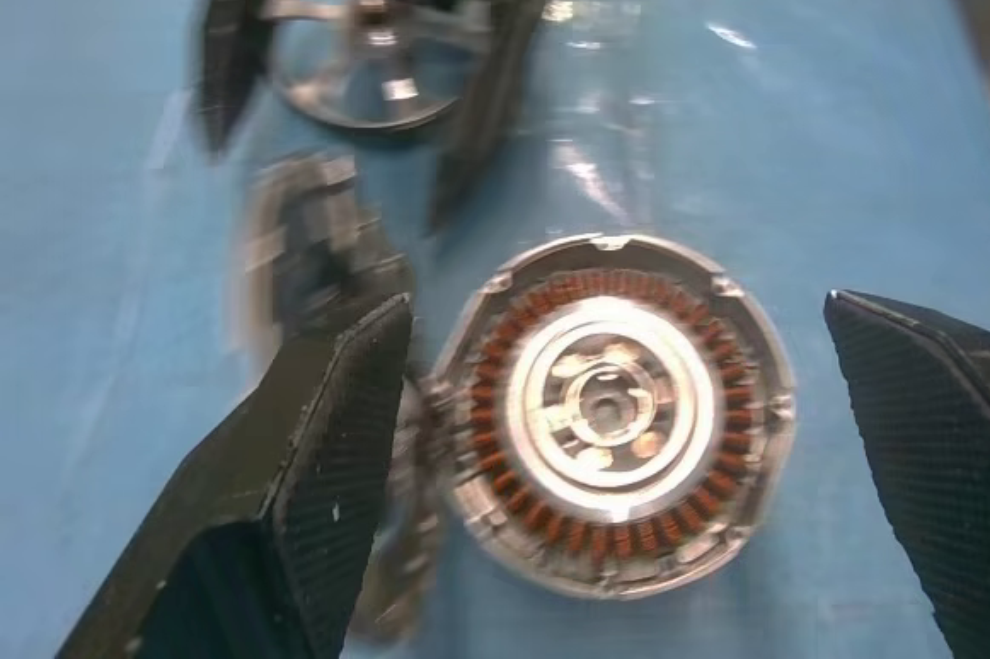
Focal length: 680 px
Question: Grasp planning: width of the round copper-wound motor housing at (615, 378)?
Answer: I'd estimate 9.1 centimeters.

